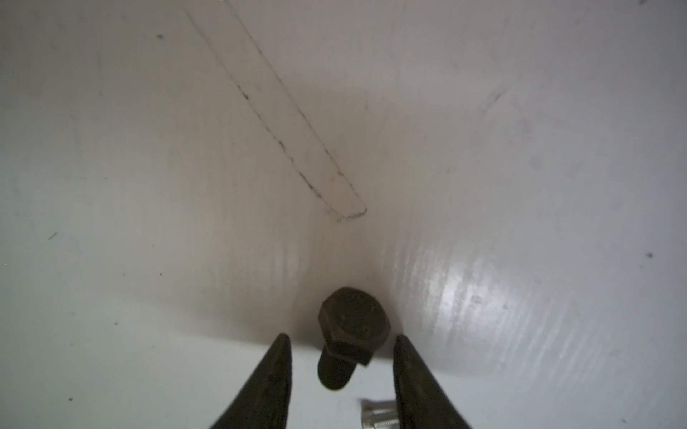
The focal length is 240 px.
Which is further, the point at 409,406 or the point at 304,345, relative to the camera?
the point at 304,345

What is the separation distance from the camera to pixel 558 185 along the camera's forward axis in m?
0.072

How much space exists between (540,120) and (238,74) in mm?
89

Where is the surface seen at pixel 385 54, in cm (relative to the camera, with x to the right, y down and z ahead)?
(1.2, -4.2, 6.8)

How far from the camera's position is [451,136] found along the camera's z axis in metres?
0.071

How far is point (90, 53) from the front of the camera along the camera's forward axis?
75mm

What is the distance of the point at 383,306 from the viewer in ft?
0.301

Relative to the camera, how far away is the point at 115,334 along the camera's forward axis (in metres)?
0.106

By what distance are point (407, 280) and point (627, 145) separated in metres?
0.073

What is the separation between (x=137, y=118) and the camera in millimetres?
79

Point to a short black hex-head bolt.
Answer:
[351,321]

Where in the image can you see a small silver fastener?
(378, 417)

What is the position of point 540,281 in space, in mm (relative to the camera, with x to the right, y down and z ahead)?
(67, 21, 81)

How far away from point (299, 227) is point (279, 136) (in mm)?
30

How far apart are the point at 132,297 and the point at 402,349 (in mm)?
110

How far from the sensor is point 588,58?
6.3 centimetres

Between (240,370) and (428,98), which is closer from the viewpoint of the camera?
(428,98)

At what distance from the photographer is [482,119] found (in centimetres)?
6.9
